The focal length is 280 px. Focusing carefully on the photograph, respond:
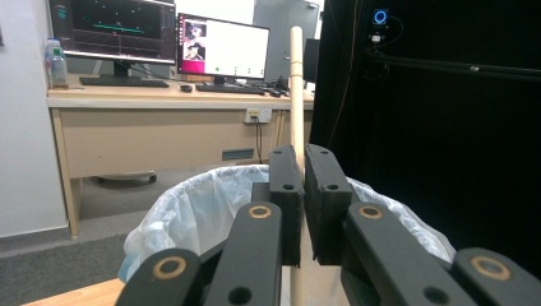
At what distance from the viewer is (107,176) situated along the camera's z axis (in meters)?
1.87

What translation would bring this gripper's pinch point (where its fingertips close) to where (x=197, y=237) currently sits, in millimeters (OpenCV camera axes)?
(-82, 76, 159)

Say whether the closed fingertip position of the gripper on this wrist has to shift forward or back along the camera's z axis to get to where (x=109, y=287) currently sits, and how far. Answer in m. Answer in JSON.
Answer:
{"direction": "forward", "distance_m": 0.352}

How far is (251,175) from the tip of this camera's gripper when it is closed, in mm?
227

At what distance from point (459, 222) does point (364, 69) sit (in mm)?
885

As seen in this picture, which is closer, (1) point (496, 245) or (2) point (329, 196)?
(2) point (329, 196)

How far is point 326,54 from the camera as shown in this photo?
4.815 feet

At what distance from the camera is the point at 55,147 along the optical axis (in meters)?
1.23

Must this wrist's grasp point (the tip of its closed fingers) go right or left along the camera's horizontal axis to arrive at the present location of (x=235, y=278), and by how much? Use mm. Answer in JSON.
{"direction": "left", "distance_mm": 16}

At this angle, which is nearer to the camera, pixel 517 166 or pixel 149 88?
pixel 517 166

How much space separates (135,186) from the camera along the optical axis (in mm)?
1909

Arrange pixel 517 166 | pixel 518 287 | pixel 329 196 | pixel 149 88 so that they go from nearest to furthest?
1. pixel 518 287
2. pixel 329 196
3. pixel 517 166
4. pixel 149 88

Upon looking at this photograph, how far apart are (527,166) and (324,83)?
3.072ft

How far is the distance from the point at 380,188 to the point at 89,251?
154.1cm

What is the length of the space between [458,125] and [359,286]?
137.4 cm

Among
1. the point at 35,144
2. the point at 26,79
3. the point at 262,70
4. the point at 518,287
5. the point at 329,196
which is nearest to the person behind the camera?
the point at 518,287

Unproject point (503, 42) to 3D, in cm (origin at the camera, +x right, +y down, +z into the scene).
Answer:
(86.2, -41.0, 101.9)

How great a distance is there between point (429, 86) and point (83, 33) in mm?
1764

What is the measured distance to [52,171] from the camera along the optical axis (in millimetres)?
1247

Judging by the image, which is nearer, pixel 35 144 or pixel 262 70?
pixel 35 144

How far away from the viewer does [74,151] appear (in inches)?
50.59

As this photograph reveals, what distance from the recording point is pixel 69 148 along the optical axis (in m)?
1.27

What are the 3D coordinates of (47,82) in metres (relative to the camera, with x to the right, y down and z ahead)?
(-0.943, -0.301, 1.161)

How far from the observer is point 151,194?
1.84 metres

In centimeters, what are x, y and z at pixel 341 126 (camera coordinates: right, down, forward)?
(40.4, -15.1, 158.9)

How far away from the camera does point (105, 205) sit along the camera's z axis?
166.2 centimetres

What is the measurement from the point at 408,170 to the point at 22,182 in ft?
5.95
